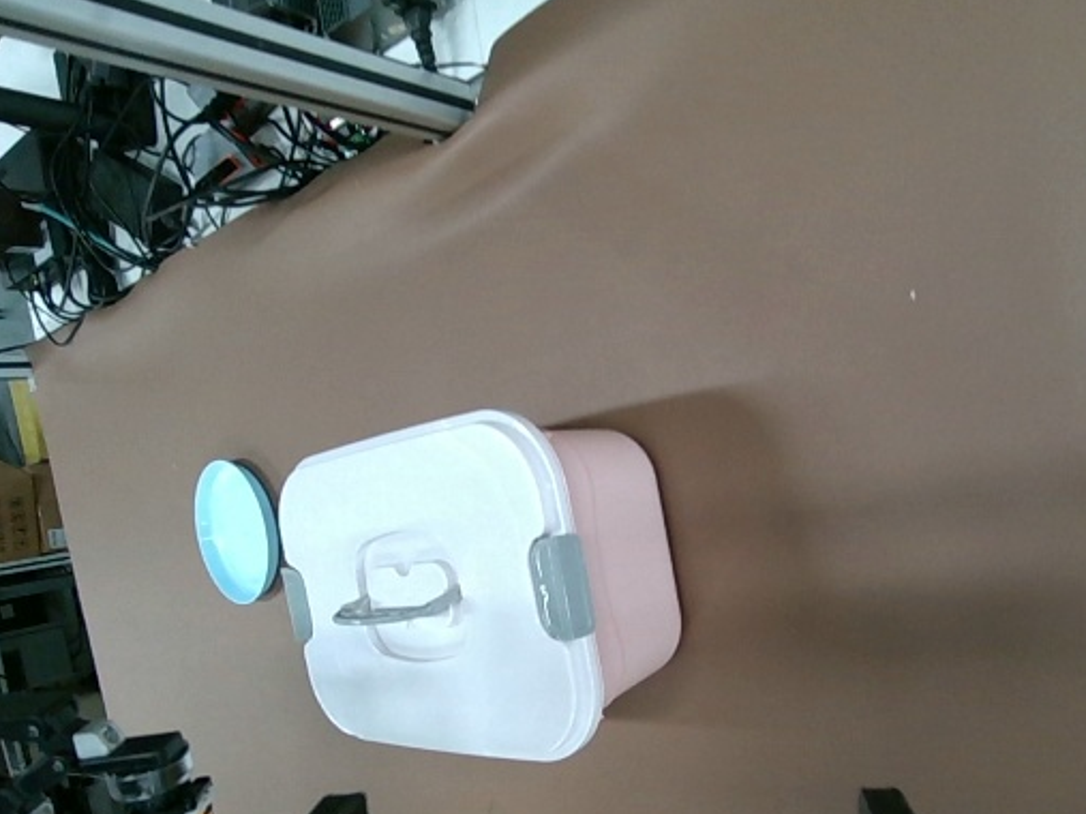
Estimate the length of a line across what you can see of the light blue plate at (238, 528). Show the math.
Actual size ≈ 18.4 cm
Edge pixels: (229, 461), (245, 602)
Size in pixels = √((245 − 229)² + (602 − 461)²) = 142 px
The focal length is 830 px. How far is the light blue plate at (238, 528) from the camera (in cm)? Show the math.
Distance from the camera = focal length × actual size ÷ size in pixels = 830 × 18.4 ÷ 142 = 107.5 cm
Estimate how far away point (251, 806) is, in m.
1.181
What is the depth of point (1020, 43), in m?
0.455
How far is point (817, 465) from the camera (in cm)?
56.8
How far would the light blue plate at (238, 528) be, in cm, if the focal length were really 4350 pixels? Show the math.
Distance from the camera = focal length × actual size ÷ size in pixels = 4350 × 18.4 ÷ 142 = 563.7 cm
